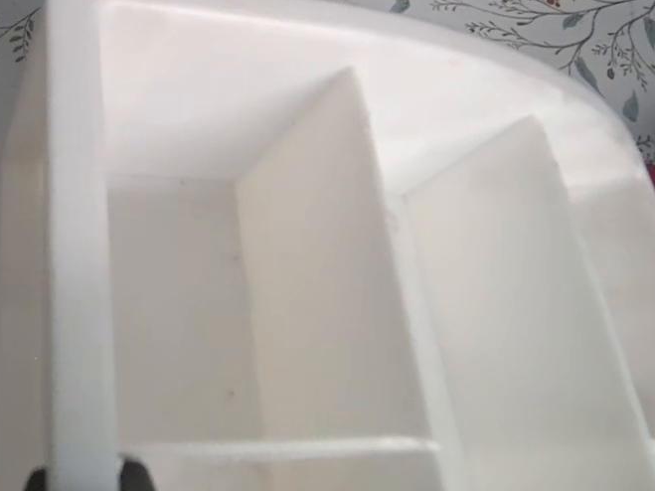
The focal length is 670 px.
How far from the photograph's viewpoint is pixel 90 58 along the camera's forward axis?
10.6cm

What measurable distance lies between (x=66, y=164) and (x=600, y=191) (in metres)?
0.151

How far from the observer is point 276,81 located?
160 millimetres

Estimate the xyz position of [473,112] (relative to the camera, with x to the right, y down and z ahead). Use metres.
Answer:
(0.034, -0.033, 0.190)

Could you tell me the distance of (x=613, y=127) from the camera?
0.201 m

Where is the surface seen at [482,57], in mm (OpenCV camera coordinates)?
(34, -41, 172)

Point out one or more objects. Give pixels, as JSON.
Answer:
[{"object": "white organizer", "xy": [314, 242]}]

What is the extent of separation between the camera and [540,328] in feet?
0.660

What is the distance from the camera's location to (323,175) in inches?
6.88

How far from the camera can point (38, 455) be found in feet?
0.308

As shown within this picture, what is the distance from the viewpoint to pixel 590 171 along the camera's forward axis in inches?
8.09

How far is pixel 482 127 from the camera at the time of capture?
198mm
